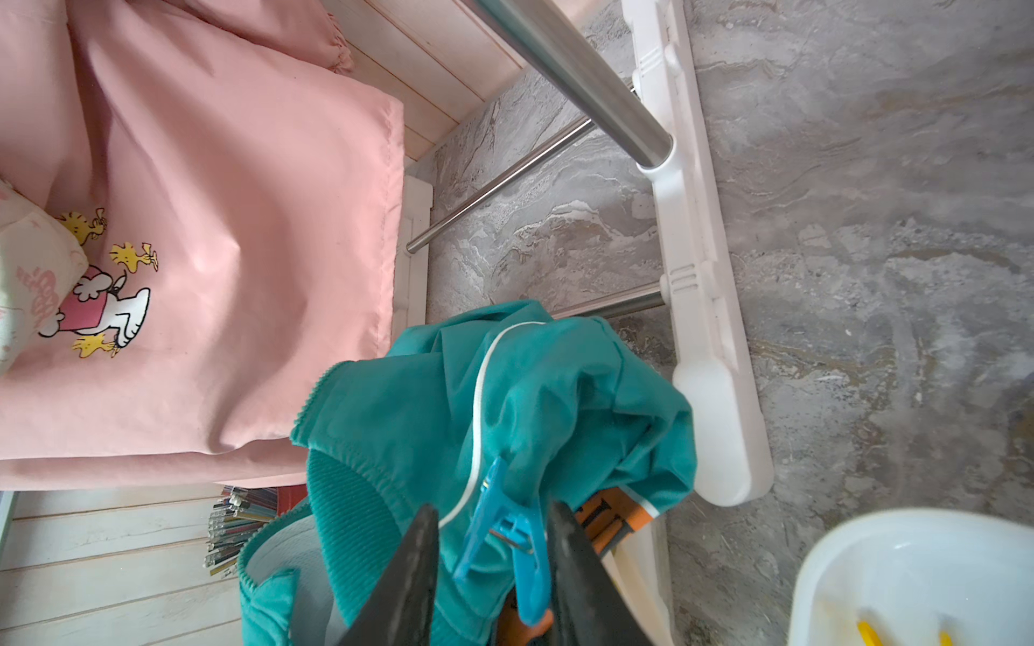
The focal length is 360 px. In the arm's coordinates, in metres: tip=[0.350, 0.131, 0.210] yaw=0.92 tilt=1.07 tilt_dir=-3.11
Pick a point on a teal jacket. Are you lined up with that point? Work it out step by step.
Teal jacket: pixel (368, 440)
Spot straight below the gripper: (713, 480)
Gap right in the picture ≈ -0.073 m
Gap up in the picture ≈ 0.018 m
Picture right, in the arm's axes = (cos(yaw), sin(yaw)) = (cos(0.92), sin(0.92)) = (0.606, 0.796)
Picture up, in the arm's axes = (-sin(yaw), cos(yaw)) = (-0.796, 0.606)
Move = gap right × picture right + gap up × picture up = -0.073 × (0.606, 0.796) + 0.018 × (-0.796, 0.606) = (-0.059, -0.047) m
Target = tip + move = (0.350, 0.131) + (-0.059, -0.047) = (0.291, 0.084) m
Distance to move = √((-0.059)² + (-0.047)²) = 0.075 m
Lined up (within 0.02 m)? 0.075 ≥ 0.02, so no
